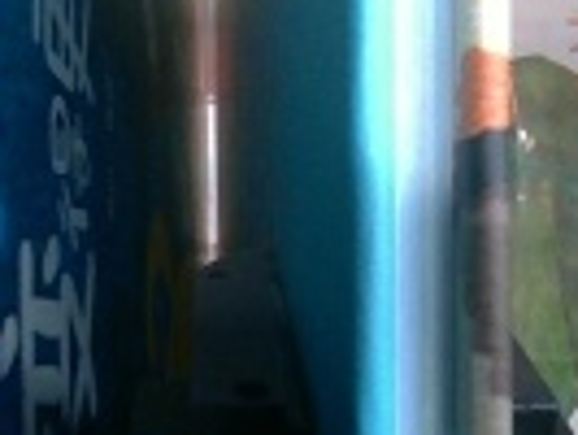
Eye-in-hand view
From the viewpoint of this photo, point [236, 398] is 3.3 inches away.
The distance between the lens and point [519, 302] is 12.6 inches.
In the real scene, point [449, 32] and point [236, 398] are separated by 1.4 inches, point to point.
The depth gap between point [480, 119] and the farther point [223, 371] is 0.8 inches.
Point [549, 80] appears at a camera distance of 12.3 inches.
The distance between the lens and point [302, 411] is 3.3 inches.
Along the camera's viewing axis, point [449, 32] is 2.7 inches out.
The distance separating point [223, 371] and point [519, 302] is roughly 9.7 inches.
